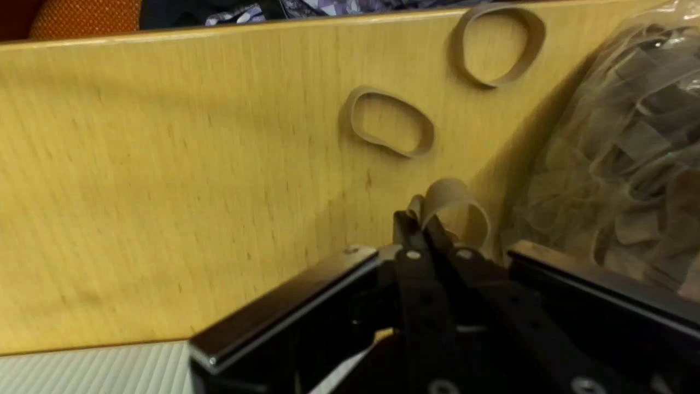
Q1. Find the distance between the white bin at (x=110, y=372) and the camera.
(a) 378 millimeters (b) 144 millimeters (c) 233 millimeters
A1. (c)

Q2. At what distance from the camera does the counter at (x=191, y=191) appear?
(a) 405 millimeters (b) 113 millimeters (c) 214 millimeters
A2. (c)

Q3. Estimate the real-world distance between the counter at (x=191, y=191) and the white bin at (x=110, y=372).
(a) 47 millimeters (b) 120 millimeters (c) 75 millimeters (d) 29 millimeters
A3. (b)

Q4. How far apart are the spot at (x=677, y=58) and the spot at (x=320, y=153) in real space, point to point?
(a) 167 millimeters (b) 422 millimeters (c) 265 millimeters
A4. (a)

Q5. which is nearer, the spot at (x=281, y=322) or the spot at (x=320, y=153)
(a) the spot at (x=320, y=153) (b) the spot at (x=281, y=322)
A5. (b)

